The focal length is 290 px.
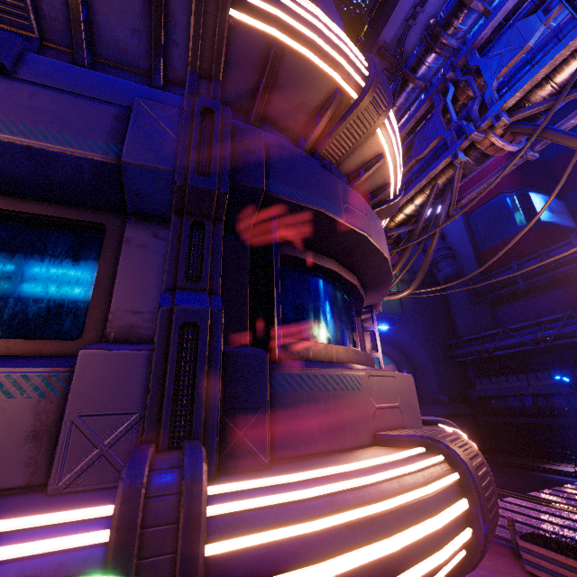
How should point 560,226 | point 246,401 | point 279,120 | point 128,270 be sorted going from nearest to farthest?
point 246,401 → point 128,270 → point 279,120 → point 560,226

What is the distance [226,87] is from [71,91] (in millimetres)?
1557

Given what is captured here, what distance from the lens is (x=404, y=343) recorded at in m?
31.5

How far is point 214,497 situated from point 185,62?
3.89 m

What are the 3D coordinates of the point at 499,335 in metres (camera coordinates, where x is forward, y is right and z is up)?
(26.11, 19.13, -4.28)

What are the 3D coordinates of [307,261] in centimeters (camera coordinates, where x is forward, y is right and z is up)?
(362, 24, 34)

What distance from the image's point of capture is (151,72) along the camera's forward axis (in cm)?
311

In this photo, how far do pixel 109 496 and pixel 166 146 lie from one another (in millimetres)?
2517

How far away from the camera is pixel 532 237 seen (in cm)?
2959

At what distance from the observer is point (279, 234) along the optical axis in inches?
133

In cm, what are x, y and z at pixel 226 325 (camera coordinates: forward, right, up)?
(267, -57, -35)

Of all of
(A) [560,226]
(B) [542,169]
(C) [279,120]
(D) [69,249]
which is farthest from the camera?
(B) [542,169]

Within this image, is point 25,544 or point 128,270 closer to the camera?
point 25,544

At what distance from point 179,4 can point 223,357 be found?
3334mm

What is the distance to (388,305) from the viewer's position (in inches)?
1190

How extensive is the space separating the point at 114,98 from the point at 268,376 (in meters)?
2.85

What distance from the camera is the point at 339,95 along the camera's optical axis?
3.55m

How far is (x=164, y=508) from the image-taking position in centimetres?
112

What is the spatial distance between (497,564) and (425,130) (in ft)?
45.1

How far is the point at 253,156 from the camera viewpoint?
281 cm

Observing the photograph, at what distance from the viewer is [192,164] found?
91.4 inches

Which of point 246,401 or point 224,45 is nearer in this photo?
point 246,401

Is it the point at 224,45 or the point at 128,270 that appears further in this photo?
the point at 224,45
